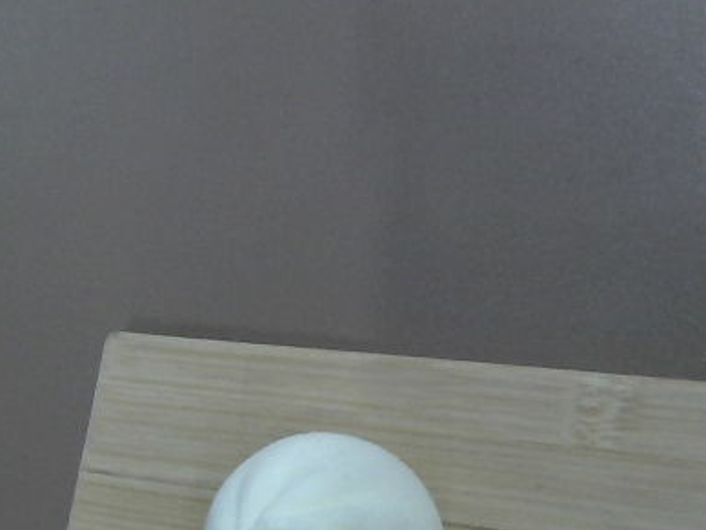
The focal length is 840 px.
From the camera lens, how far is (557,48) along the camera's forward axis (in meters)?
0.257

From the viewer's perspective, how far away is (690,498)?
0.195 meters

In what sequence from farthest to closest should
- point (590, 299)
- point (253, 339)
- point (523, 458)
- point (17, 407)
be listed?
1. point (17, 407)
2. point (253, 339)
3. point (590, 299)
4. point (523, 458)

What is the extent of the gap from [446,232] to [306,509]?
0.324ft

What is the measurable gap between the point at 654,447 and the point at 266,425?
0.339 ft

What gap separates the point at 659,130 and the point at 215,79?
0.478ft

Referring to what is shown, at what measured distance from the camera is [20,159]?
1.013ft

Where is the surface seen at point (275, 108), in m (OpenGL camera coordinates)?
(-0.025, 0.051, -0.282)

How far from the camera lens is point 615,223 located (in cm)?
23.7

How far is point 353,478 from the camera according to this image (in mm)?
195

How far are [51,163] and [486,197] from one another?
0.510 ft

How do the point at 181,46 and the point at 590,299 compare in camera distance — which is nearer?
the point at 590,299

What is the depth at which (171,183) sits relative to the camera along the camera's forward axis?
28.6cm

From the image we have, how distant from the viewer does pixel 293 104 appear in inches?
11.02

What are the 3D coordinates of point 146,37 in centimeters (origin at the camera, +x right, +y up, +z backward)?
(-7.2, 8.0, -30.6)

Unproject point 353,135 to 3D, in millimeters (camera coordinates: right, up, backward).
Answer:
(0, 41, -270)

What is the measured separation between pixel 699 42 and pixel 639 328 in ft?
0.283

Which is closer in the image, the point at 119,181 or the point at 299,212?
the point at 299,212

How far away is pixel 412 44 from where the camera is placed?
27.2 centimetres

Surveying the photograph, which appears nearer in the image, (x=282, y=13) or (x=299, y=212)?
(x=299, y=212)

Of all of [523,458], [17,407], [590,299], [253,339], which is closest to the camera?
[523,458]

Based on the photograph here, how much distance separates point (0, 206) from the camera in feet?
1.004

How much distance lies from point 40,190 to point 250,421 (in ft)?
0.413
